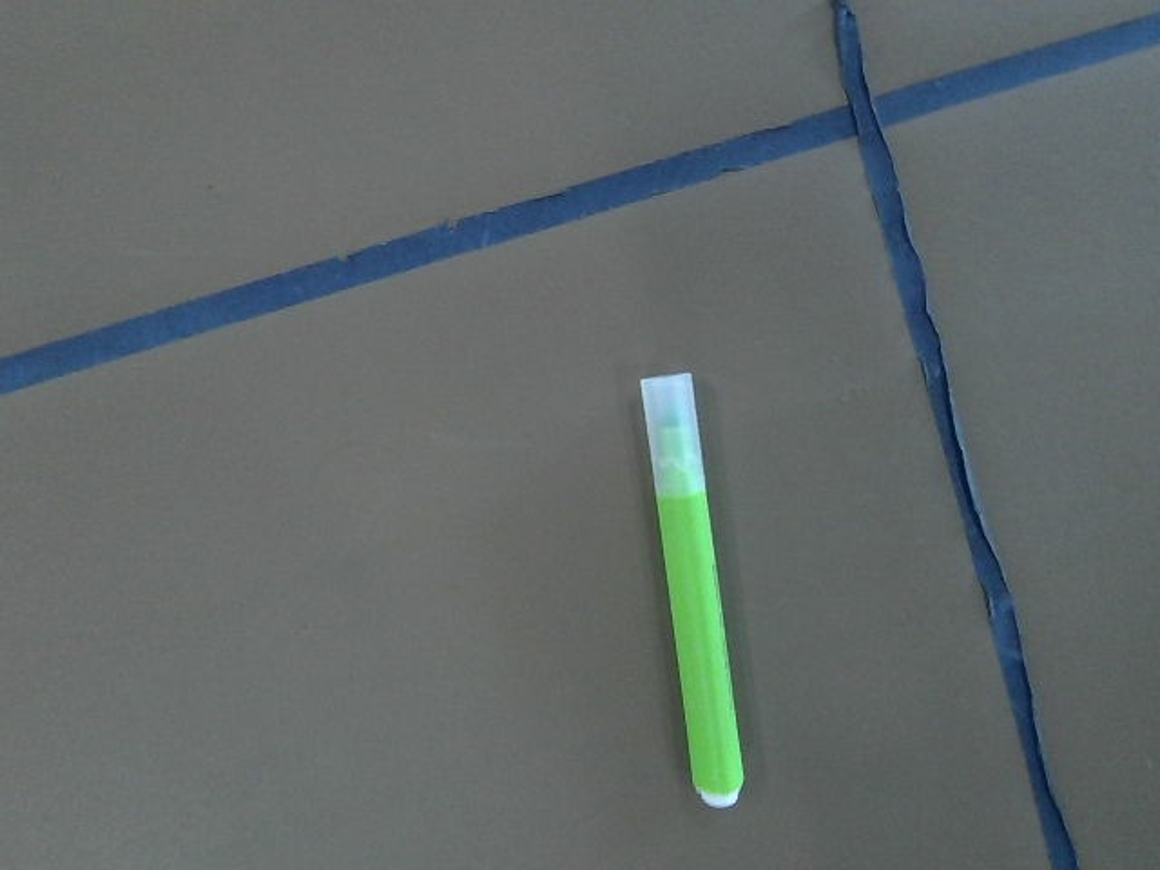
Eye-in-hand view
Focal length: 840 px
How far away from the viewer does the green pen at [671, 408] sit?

26 cm.

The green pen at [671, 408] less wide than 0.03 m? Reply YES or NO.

YES.

